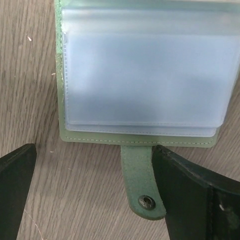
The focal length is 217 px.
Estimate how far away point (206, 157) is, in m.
0.153
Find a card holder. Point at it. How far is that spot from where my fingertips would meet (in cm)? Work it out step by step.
Where the fingertips would meet: pixel (92, 148), depth ≈ 14.9 cm
Card holder: pixel (147, 70), depth ≈ 11.7 cm
Forward = object depth - fingertip depth = 11.7 - 14.9 = -3.2 cm
Right of the fingertips ≈ 3.0 cm
Down from the fingertips ≈ -4.6 cm
Total distance = √(forward² + right² + down²) = √((-3.2)² + 3.0² + (-4.6)²) = 6.4 cm
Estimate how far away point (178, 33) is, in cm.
10.8
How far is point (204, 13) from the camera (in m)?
0.104
